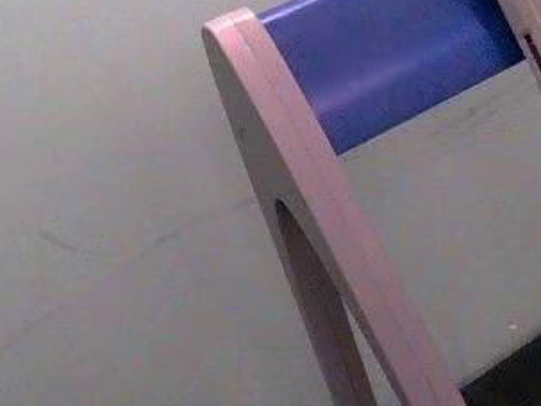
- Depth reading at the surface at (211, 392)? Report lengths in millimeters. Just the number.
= 412
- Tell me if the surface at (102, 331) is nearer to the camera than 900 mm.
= yes
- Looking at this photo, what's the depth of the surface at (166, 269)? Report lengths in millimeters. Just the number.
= 392
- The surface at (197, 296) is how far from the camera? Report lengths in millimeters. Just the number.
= 399
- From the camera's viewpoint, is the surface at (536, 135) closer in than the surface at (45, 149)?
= no
